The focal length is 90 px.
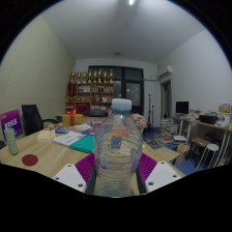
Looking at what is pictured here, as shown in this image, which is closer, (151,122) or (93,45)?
(93,45)

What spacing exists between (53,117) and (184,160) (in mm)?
3610

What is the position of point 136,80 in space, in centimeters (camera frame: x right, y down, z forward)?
(85.5, -153.7, 368.2)

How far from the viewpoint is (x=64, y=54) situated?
2.191 meters

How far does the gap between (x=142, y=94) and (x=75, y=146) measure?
379.3 centimetres

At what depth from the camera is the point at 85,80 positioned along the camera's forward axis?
10.586ft

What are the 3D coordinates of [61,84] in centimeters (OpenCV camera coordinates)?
(-191.9, -108.6, 259.7)

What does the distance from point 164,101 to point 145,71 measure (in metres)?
1.649

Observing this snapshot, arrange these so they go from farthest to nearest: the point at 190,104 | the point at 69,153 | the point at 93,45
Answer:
the point at 93,45, the point at 190,104, the point at 69,153

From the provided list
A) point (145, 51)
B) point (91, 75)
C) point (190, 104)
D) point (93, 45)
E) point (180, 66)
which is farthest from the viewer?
point (91, 75)

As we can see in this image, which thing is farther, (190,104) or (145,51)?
(145,51)

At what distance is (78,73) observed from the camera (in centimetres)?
311.7

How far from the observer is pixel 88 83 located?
10.472ft

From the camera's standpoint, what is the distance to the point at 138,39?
198.3 cm

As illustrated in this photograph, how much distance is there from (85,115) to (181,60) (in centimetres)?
398.2

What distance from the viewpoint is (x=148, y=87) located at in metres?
3.751

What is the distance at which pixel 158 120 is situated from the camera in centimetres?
397.1

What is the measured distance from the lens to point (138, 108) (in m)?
3.831

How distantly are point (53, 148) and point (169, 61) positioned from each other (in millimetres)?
3981

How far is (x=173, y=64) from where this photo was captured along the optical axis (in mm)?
2394

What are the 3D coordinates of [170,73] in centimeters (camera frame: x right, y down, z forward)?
(206.1, -158.8, 273.8)

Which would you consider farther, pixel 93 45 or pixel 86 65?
pixel 86 65

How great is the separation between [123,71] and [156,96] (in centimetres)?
190.2
